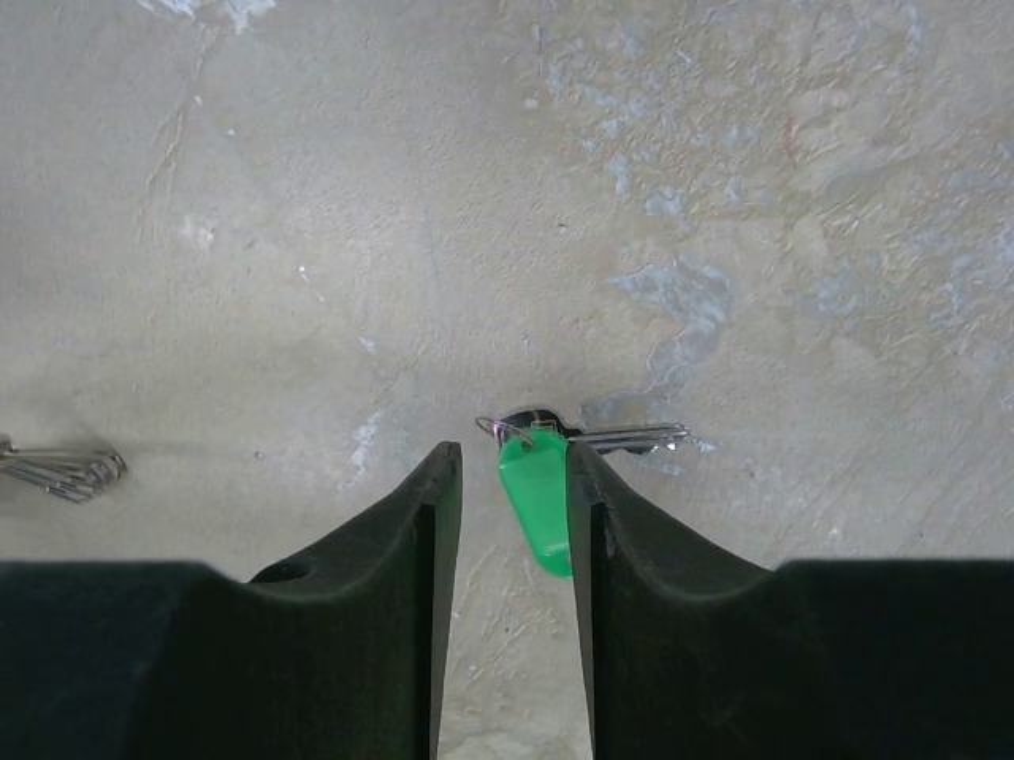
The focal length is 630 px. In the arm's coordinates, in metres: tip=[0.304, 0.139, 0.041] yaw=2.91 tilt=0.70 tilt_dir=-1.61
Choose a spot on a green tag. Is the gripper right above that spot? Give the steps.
Green tag: pixel (533, 471)
Where the gripper would land: (529, 424)
Offset right in the picture: about 0.002 m
Offset up in the picture: about -0.013 m
Picture right, in the arm's axes = (cos(yaw), sin(yaw)) = (cos(2.91), sin(2.91)) = (-0.973, 0.230)
Picture up, in the arm's axes = (-sin(yaw), cos(yaw)) = (-0.230, -0.973)
Move = offset right * picture right + offset up * picture up = 0.002 * (-0.973, 0.230) + (-0.013) * (-0.230, -0.973) = (0.001, 0.013) m
Target = tip + move = (0.304, 0.139) + (0.001, 0.013) = (0.305, 0.152) m
Length of the move = sqrt(0.001^2 + 0.013^2) = 0.013 m
Lined up (within 0.02 m)? 0.013 < 0.02, so yes
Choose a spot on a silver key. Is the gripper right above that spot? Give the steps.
Silver key: pixel (642, 439)
Where the gripper would land: (529, 424)
Offset right in the picture: about 0.032 m
Offset up in the picture: about -0.004 m
Picture right, in the arm's axes = (cos(yaw), sin(yaw)) = (cos(2.91), sin(2.91)) = (-0.973, 0.230)
Picture up, in the arm's axes = (-sin(yaw), cos(yaw)) = (-0.230, -0.973)
Move = offset right * picture right + offset up * picture up = 0.032 * (-0.973, 0.230) + (-0.004) * (-0.230, -0.973) = (-0.030, 0.011) m
Target = tip + move = (0.304, 0.139) + (-0.030, 0.011) = (0.274, 0.150) m
Length of the move = sqrt((-0.030)^2 + 0.011^2) = 0.032 m
Lined up (within 0.02 m)? 0.032 >= 0.02, so no
